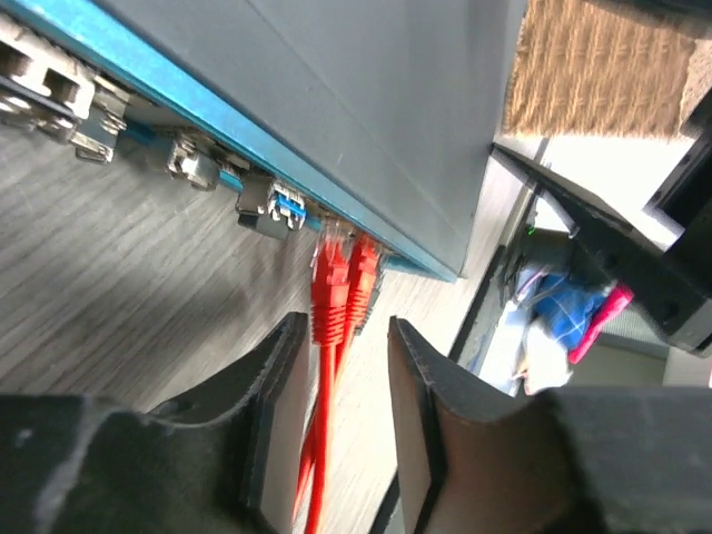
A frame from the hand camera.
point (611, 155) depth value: 787 millimetres.
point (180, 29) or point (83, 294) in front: Point (180, 29).
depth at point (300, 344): 127 millimetres.
